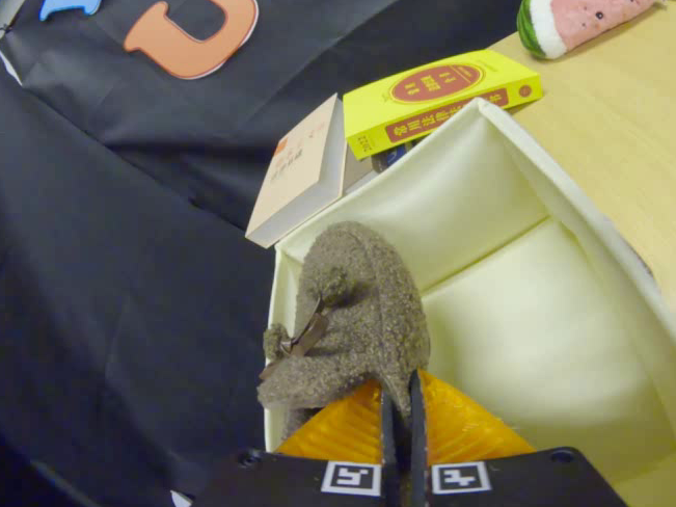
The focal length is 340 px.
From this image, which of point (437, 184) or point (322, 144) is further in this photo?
point (322, 144)

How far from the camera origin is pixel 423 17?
1.728 ft

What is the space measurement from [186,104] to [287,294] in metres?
0.76

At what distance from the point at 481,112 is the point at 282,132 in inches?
27.77

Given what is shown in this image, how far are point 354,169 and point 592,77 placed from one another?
0.36m

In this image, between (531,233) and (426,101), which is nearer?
(531,233)

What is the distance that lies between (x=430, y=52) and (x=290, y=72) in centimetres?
32.5

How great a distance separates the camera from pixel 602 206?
21.4 centimetres

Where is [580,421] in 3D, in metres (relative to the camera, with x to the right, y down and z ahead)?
(0.149, 0.137, 0.151)

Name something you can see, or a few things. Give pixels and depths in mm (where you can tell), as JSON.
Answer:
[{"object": "fuzzy brown shoe", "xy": [358, 315]}, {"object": "pale book", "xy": [300, 175], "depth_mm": 453}, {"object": "cream storage box", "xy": [632, 285]}, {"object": "yellow book", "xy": [440, 97], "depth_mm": 360}, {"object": "watermelon-slice plush", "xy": [585, 3], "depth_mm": 232}]

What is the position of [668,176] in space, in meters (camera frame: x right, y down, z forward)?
(0.272, -0.070, 0.169)

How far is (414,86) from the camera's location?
410 mm

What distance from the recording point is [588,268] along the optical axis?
198 millimetres

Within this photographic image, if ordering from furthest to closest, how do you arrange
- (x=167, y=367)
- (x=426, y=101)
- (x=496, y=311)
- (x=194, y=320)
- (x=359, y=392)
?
(x=194, y=320) > (x=167, y=367) > (x=426, y=101) > (x=496, y=311) > (x=359, y=392)

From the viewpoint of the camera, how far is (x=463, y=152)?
18.5 centimetres

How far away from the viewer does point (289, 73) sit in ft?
2.16

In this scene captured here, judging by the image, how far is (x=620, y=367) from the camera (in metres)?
0.15

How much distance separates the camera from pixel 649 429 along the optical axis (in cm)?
10.8
